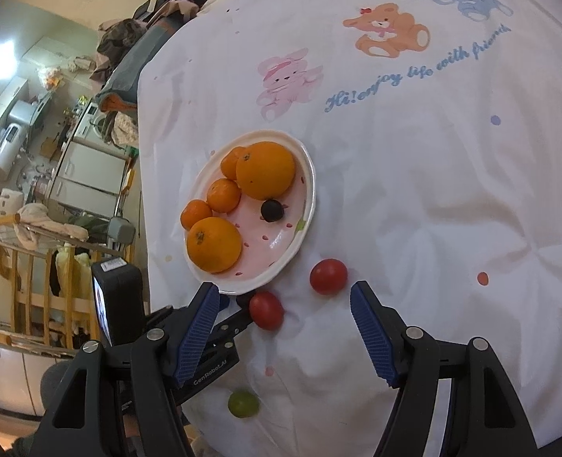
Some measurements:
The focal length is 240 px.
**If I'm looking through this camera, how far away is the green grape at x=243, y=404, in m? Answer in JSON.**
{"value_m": 0.191}

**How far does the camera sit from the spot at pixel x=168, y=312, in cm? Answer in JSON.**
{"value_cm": 23.7}

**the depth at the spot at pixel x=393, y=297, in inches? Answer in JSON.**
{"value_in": 6.6}

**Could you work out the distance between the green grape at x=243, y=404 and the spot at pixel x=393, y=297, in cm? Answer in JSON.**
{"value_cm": 17.3}

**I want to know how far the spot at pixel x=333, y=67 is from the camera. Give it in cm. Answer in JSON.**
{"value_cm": 25.5}

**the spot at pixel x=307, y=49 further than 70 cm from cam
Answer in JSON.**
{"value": false}

